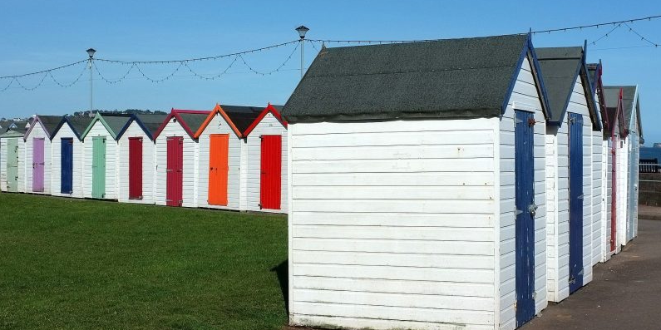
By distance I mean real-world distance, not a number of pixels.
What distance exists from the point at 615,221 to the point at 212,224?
935 cm

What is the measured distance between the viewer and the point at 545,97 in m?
11.0

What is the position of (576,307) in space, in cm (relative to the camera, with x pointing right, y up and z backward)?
(307, -178, -1150)

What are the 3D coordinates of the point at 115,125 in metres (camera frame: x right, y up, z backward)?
(-7.11, 1.29, -30.49)

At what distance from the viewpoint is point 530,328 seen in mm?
10023

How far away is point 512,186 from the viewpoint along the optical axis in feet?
31.4

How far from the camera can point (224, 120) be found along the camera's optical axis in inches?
1019

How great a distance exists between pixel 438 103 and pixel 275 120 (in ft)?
50.3

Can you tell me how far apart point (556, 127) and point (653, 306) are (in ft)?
8.27

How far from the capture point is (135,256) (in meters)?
16.0

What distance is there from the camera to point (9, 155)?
116 ft

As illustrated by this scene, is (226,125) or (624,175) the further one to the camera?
(226,125)

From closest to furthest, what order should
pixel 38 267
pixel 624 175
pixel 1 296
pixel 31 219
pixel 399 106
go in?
pixel 399 106, pixel 1 296, pixel 38 267, pixel 624 175, pixel 31 219

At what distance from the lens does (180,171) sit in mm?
27486

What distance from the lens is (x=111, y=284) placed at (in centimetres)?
1272

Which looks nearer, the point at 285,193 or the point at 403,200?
the point at 403,200

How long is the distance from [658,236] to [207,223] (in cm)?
1044

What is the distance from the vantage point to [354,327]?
964 centimetres

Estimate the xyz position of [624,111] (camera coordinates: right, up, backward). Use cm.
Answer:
(609, 111, -1914)

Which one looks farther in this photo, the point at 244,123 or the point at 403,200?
the point at 244,123

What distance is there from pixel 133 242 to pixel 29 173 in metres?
17.5

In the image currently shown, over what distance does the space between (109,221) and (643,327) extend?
1549cm

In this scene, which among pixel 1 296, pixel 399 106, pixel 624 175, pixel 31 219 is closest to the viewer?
pixel 399 106
